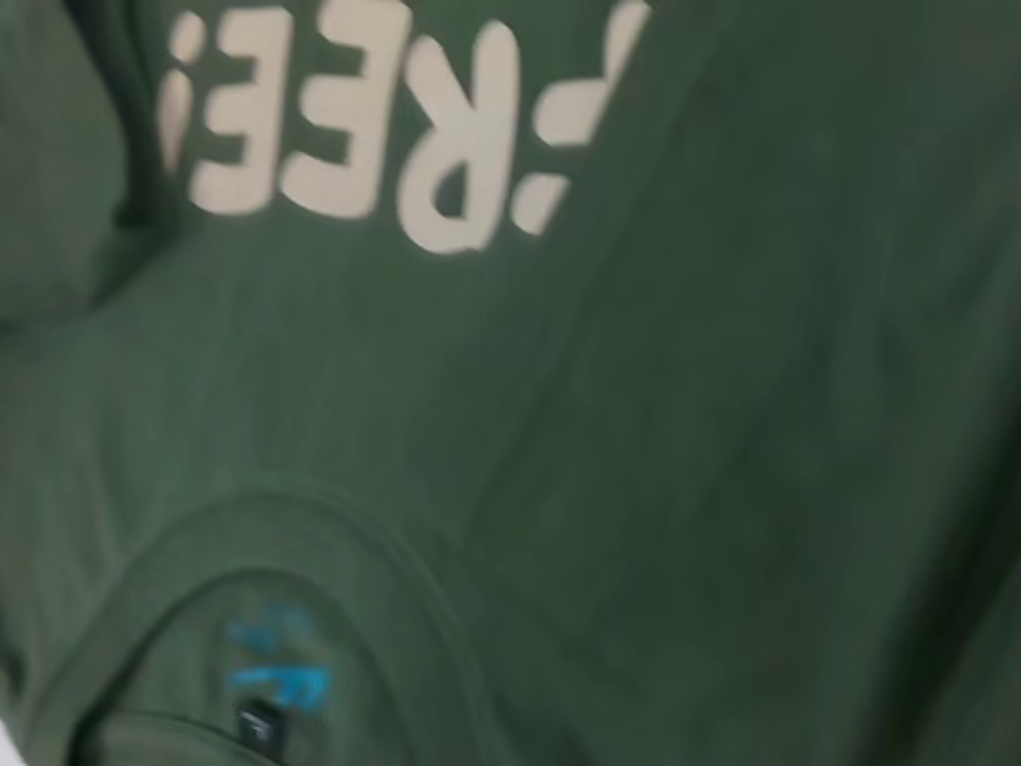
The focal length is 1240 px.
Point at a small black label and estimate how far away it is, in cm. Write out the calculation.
Pixel: (261, 728)
Edge pixels: (262, 701), (262, 754)
Apparent size = 754 − 701 = 53 px
Real size ≈ 1.4 cm
Distance = focal length × real size ÷ apparent size = 1240 × 1.4 ÷ 53 = 32.8 cm
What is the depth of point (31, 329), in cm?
40.5
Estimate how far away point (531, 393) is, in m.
0.281
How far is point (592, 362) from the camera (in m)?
0.270
